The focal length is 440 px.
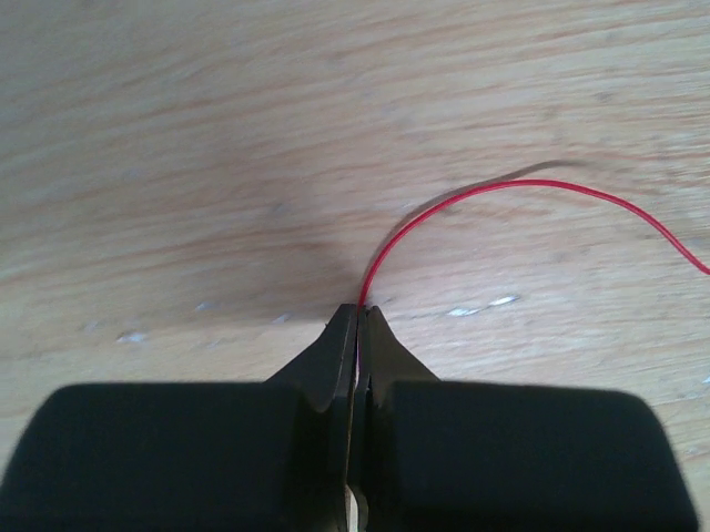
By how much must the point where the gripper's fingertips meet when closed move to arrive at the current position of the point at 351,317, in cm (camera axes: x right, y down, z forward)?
(0.5, -0.3, -2.4)

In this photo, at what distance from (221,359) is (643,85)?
16.6 centimetres

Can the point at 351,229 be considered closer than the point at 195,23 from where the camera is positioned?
No

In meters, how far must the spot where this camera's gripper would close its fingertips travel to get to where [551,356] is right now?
0.085

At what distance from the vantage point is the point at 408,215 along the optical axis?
14.2cm

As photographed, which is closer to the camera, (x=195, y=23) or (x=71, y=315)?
(x=195, y=23)

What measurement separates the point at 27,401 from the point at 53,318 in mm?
38

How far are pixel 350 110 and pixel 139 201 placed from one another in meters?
0.071

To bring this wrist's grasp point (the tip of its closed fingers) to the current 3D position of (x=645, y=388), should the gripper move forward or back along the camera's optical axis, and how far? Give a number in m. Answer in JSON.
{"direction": "forward", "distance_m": 0.026}

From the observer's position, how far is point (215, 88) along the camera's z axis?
124mm

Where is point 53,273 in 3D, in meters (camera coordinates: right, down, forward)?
(-0.099, 0.002, 0.140)

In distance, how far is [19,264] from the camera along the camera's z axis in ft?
0.454

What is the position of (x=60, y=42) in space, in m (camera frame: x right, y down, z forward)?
(-0.080, -0.061, 0.117)

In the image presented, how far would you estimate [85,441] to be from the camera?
1.25 inches

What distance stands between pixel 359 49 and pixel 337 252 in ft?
0.202

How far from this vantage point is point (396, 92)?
12.8 cm

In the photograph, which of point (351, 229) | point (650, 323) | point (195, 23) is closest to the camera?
point (195, 23)

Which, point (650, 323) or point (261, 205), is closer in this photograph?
point (261, 205)

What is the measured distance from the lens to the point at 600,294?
15.8 centimetres

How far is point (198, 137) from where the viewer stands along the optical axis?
129 millimetres

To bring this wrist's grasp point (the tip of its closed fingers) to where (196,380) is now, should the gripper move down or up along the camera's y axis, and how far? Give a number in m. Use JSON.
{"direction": "down", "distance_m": 0.025}

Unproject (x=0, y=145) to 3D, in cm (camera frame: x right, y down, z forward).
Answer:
(-10.4, -3.6, 12.6)

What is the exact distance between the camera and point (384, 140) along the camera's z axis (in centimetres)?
13.3

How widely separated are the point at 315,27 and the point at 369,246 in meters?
0.067

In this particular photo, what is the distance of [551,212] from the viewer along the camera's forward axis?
0.476 ft

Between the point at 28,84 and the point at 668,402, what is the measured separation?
254 millimetres

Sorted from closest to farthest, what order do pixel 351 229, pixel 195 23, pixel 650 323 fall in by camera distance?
pixel 195 23 → pixel 351 229 → pixel 650 323
